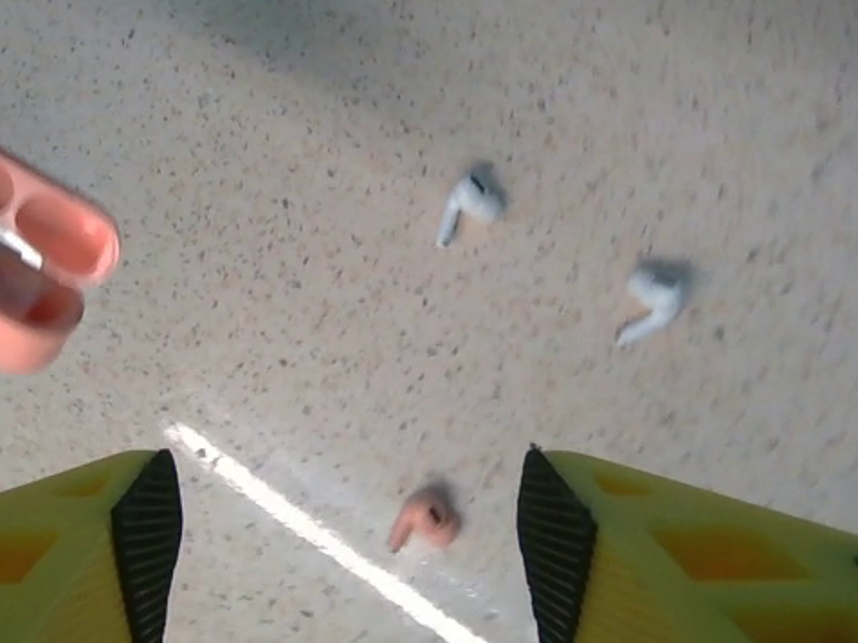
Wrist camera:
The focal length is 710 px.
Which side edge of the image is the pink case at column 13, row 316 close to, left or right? Left.
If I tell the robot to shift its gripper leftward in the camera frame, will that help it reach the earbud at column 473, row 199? No.
